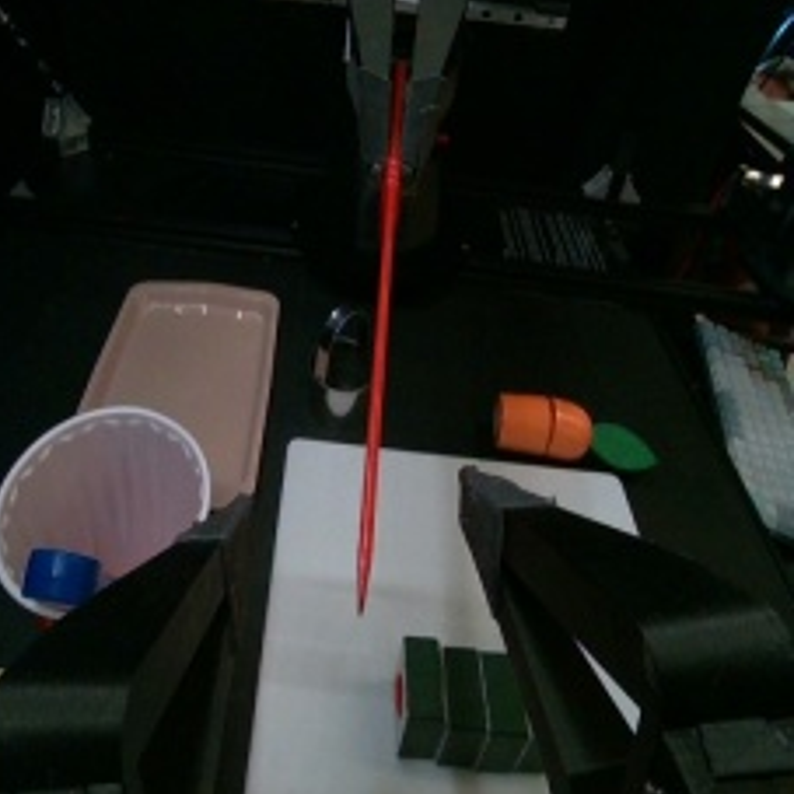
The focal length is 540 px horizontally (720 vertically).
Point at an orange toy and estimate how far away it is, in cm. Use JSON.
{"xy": [540, 424], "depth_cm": 48.6}
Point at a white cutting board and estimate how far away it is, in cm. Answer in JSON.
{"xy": [320, 529], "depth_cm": 42.9}
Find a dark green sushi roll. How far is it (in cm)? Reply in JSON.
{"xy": [470, 697], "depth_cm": 31.5}
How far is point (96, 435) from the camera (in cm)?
30.1
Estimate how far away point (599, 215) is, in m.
0.811
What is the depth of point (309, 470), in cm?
46.4
